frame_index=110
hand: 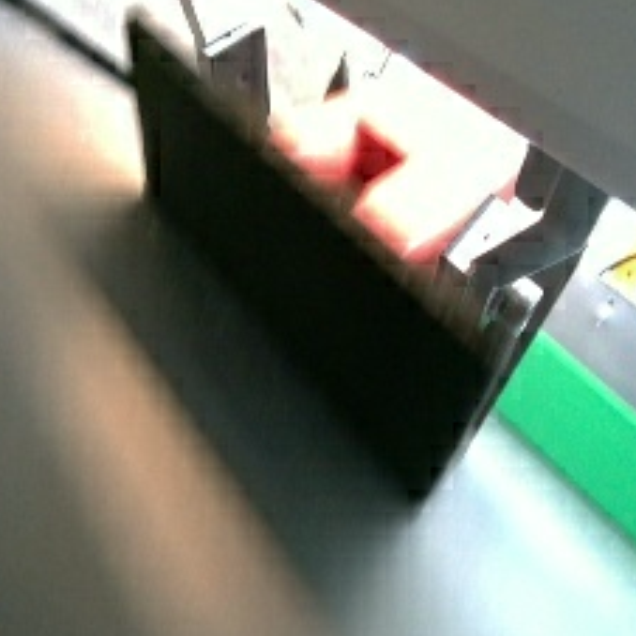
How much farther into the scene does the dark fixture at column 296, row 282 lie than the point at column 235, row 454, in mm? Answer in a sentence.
The additional distance from the camera to the dark fixture at column 296, row 282, beyond the point at column 235, row 454, is 35 millimetres.
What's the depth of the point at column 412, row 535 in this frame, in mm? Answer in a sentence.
In this image, the depth of the point at column 412, row 535 is roughly 95 millimetres.
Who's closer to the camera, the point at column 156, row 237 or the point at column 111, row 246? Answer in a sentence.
Comparing the point at column 156, row 237 and the point at column 111, row 246, the smaller distance from the camera belongs to the point at column 111, row 246.
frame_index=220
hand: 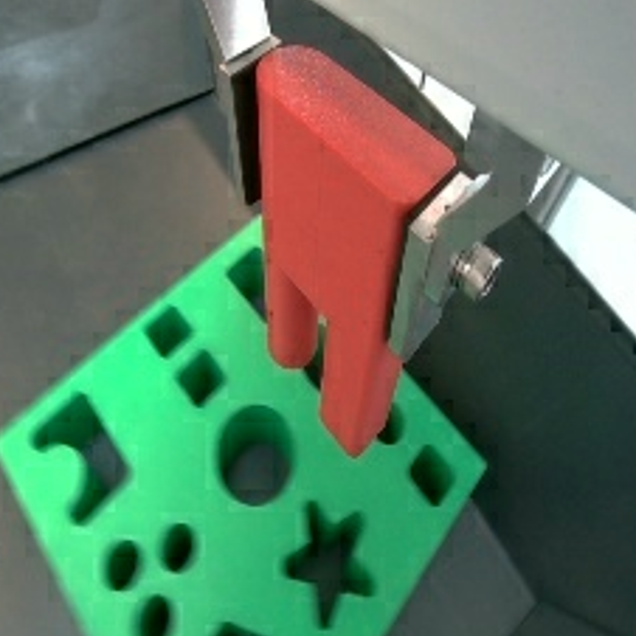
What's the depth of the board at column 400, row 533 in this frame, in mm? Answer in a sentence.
The image puts the board at column 400, row 533 at a depth of 273 millimetres.
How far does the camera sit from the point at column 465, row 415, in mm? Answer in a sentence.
From the look of it, the point at column 465, row 415 is 328 millimetres from the camera.
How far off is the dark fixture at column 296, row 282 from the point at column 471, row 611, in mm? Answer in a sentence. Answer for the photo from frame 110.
In the real scene, the point at column 471, row 611 and the dark fixture at column 296, row 282 are separated by 66 millimetres, point to point.
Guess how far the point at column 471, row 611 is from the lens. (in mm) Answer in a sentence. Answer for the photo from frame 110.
The point at column 471, row 611 has a depth from the camera of 87 millimetres.
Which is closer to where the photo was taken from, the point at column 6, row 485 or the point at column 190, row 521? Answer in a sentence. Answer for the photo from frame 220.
Of the point at column 6, row 485 and the point at column 190, row 521, the camera is closer to the point at column 190, row 521.
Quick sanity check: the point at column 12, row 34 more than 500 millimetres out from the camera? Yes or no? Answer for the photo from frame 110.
no
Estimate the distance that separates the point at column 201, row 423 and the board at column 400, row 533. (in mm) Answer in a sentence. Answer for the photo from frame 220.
The vector from the point at column 201, row 423 to the board at column 400, row 533 has a length of 139 millimetres.
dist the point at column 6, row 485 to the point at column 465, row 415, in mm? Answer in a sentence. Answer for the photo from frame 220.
The point at column 465, row 415 lies at a distance from the point at column 6, row 485 of about 337 millimetres.
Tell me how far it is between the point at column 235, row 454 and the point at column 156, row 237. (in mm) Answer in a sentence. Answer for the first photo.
In the real scene, the point at column 235, row 454 and the point at column 156, row 237 are separated by 71 millimetres, point to point.
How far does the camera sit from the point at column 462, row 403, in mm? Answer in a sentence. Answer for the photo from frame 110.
Relative to the camera, the point at column 462, row 403 sits at a depth of 91 millimetres.
